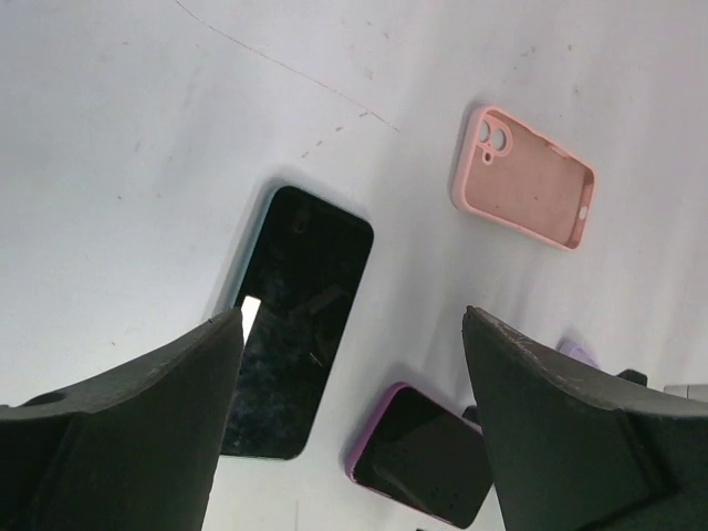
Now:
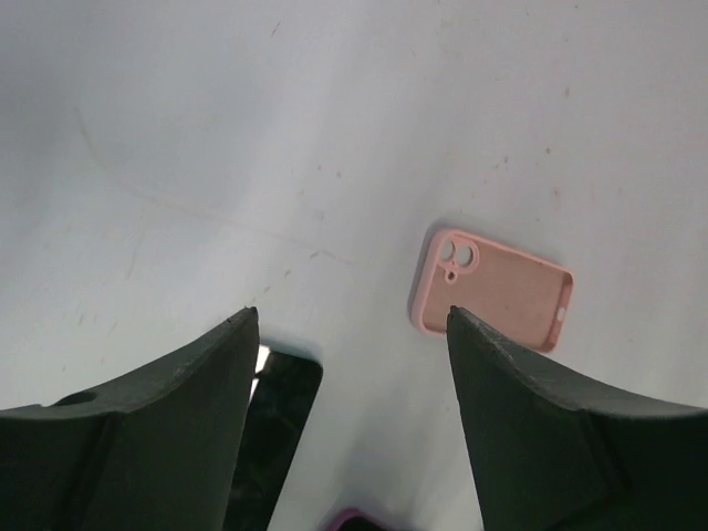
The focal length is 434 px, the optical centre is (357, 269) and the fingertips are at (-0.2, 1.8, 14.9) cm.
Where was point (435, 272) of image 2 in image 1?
[473, 152]
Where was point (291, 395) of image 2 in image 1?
[344, 257]
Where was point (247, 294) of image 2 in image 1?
[301, 146]
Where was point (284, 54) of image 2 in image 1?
out of view
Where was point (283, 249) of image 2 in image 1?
[336, 104]
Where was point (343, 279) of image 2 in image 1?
[390, 144]
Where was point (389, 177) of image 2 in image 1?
[432, 46]
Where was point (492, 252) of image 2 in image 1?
[523, 139]
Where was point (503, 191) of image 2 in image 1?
[532, 80]
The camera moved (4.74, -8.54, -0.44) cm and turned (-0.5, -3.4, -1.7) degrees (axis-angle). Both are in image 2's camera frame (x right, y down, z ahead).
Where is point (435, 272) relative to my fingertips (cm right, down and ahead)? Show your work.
In image 1: (473, 152)
Lens distortion: small
With the camera's turn undone = (473, 152) rotated by (0.5, 3.4, 1.7) degrees = (505, 150)
Disparity in y = 150 - 272 = -122 px
Pixels from centre = 150 - 269 = -119 px
Depth = (focal length · move down - pixels from centre · move ahead) / disparity = (434 · (-8.54) - (-119) · (-0.44)) / (-122) = (-3706.36 - 52.36) / (-122) = -3758.72 / (-122) = 30.8 cm
Right of the camera = (x - centre x) · depth / focal length = (435 - 357) · 30.8 / 434 = 5.5 cm
Down from the camera = (y - centre y) · depth / focal length = (272 - 269) · 30.8 / 434 = 0.2 cm
Offset = (right, down, depth) - fingertips = (5.5, 0.2, 30.8) - (-0.2, 1.8, 14.9) = (5.7, -1.6, 15.9) cm
Would the fingertips close on that exact spot? no
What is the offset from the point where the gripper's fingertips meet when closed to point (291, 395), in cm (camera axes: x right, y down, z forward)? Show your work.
In image 1: (344, 257)
Lens distortion: small
With the camera's turn undone = (344, 257) rotated by (0.5, 3.4, 1.7) degrees = (370, 253)
Disparity in y = 253 - 395 = -142 px
Pixels from centre = 253 - 269 = -16 px
Depth = (focal length · move down - pixels from centre · move ahead) / disparity = (434 · (-8.54) - (-16) · (-0.44)) / (-142) = (-3706.36 - 7.04) / (-142) = -3713.4 / (-142) = 26.2 cm
Right of the camera = (x - centre x) · depth / focal length = (291 - 357) · 26.2 / 434 = -4.0 cm
Down from the camera = (y - centre y) · depth / focal length = (395 - 269) · 26.2 / 434 = 7.6 cm
Offset = (right, down, depth) - fingertips = (-4.0, 7.6, 26.2) - (-0.2, 1.8, 14.9) = (-3.8, 5.8, 11.3) cm
Would the fingertips close on that exact spot? no
